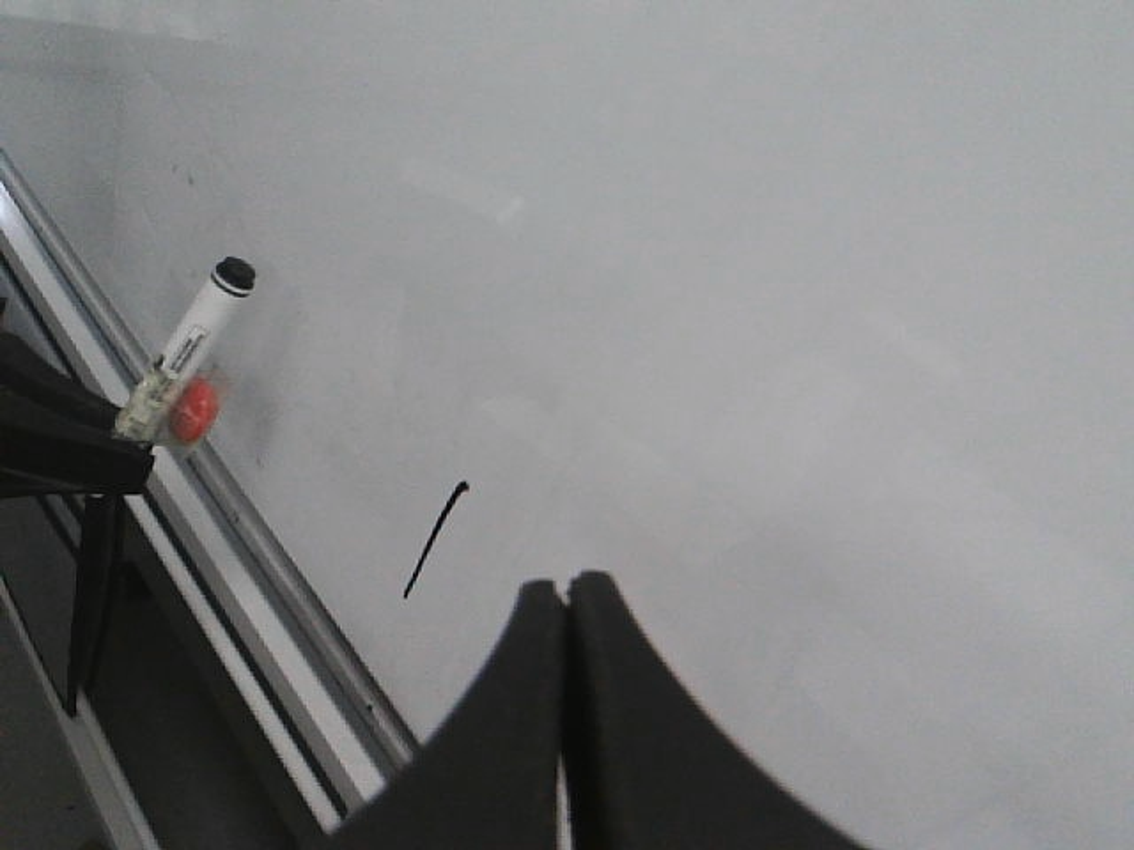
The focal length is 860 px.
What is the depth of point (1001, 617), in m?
0.19
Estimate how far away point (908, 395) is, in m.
0.20
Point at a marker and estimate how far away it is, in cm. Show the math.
Pixel: (231, 282)
Opposite edges: (128, 437), (243, 263)
Size in the image = sqrt((243 - 128)^2 + (437 - 263)^2) = 209 px
True size ≈ 8.8 cm
Distance from the camera = focal length * true size / size in the image = 860 * 8.8 / 209 = 36.2 cm
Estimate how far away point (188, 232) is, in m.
0.43
